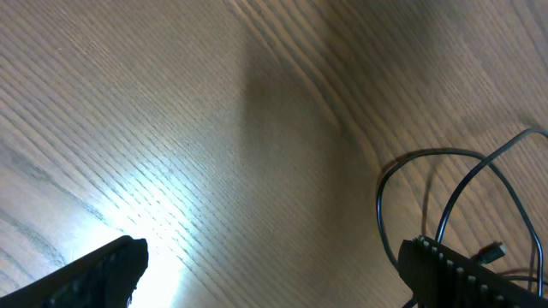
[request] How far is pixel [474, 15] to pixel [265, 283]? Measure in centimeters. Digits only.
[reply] 30.8
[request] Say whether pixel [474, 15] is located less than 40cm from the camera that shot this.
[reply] yes
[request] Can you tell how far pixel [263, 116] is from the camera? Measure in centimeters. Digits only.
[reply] 23.3
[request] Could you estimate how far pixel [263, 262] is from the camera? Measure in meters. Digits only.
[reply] 0.248
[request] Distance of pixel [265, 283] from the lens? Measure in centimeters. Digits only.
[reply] 25.0
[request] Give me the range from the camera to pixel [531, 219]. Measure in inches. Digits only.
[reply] 11.2
